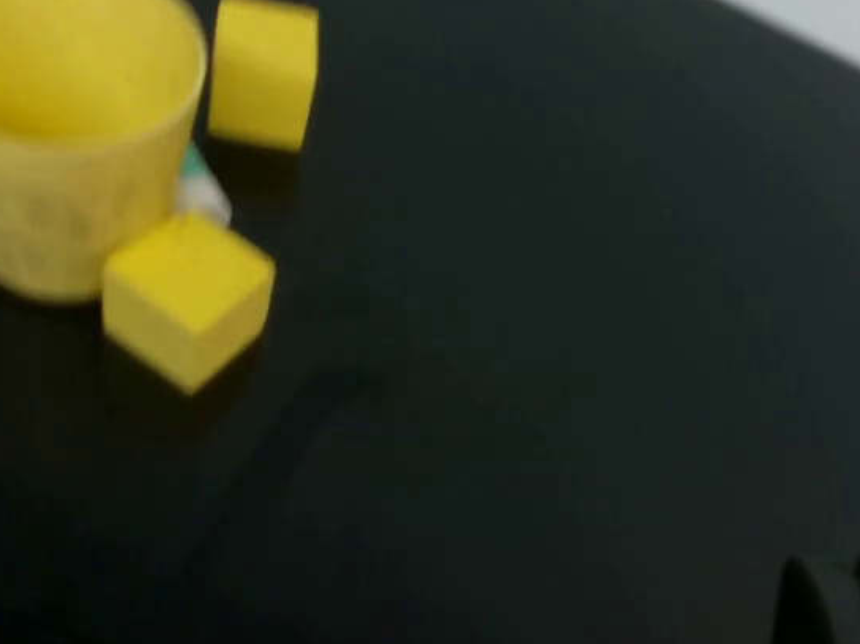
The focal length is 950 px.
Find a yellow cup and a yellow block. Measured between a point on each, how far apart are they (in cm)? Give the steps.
Yellow cup: at (86, 59), depth ≈ 29.6 cm
Yellow block: at (188, 291), depth ≈ 28.2 cm
Difference across the image ≈ 8.0 cm
Depth difference = 29.6 - 28.2 = 1.4 cm
Distance = √(difference across the image² + depth difference²) = √(8.0² + 1.4²) = 8.1 cm
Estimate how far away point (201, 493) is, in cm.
27.8
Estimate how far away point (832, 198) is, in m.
0.467
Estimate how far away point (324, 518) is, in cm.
28.6
